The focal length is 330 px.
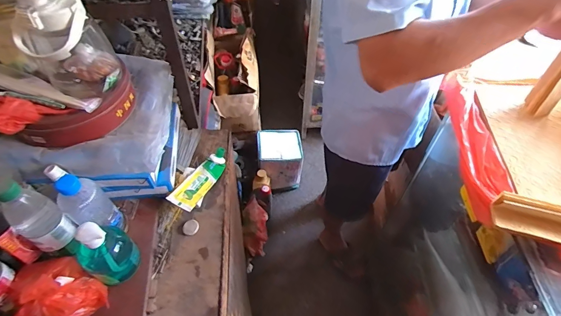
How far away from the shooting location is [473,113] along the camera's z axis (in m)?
0.669

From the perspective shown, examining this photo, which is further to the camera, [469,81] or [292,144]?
[292,144]

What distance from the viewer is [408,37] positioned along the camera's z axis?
0.483 m

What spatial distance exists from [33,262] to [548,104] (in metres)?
1.023

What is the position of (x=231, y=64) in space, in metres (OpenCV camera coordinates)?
(-0.228, -0.436, 1.535)

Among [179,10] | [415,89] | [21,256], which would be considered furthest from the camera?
[179,10]

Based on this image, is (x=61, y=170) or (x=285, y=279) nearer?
(x=61, y=170)

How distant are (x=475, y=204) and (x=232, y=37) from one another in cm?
143.4

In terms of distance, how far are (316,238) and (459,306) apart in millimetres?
772

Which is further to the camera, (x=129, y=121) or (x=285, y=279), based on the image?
(x=285, y=279)

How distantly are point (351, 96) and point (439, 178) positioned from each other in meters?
0.288

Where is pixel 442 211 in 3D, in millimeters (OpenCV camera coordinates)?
(396, 129, 801)

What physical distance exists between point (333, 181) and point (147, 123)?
677 mm

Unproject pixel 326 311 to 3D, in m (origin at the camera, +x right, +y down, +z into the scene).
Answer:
(0.196, 0.655, 1.408)

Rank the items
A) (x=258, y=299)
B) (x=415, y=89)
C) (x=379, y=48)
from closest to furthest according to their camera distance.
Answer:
(x=379, y=48) < (x=415, y=89) < (x=258, y=299)

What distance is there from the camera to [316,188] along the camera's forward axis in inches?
67.57

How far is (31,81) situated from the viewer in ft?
1.952

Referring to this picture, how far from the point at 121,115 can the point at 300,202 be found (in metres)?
1.150

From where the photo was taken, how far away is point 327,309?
55.50 inches

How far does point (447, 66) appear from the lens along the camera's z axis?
1.630 feet

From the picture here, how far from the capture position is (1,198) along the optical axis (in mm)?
491

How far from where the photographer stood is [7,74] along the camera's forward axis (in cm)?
60.3

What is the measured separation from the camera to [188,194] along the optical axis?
719 mm
